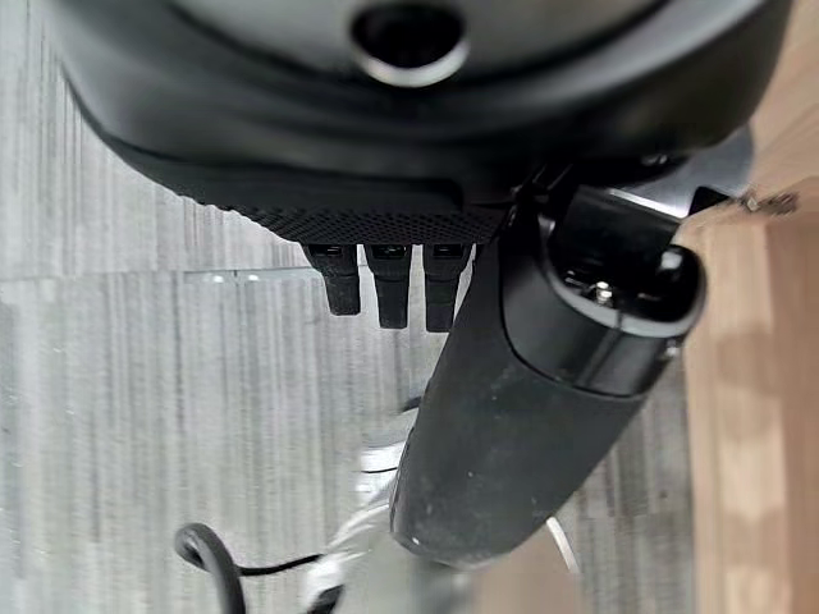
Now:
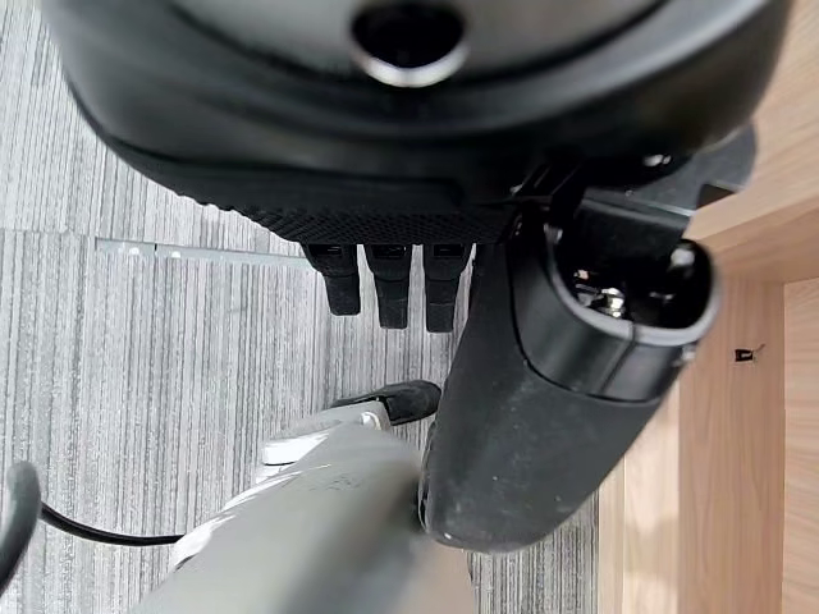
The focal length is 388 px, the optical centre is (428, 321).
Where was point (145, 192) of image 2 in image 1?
[221, 225]
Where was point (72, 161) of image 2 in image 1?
[156, 205]
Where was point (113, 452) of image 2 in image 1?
[217, 462]
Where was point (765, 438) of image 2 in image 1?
out of view
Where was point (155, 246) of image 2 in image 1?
[235, 272]
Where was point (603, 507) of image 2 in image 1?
[700, 489]
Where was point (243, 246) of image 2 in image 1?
hidden
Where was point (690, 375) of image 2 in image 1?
[781, 343]
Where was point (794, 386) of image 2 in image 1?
out of view
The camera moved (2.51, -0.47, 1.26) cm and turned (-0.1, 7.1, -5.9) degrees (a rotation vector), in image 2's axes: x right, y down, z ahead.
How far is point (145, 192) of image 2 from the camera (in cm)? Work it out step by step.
Same point in image 1: (221, 225)
Lens distortion: small
With the camera's turn undone = (221, 225) rotated by (0.1, -7.1, 5.9) degrees = (167, 192)
Shift in x = 167 - 145 = 22 px
Pixels from centre = 167 - 428 = -261 px
Depth = (focal length × move right - pixels from centre × move ahead) / shift = (388 × 2.51 - (-261) × 1.26) / 22 = (973.88 - (-328.86)) / 22 = 1302.74 / 22 = 59.2 cm
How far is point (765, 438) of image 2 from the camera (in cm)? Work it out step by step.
Same point in image 1: out of view, so can't triangulate
Estimated depth ≈ 71.2 cm
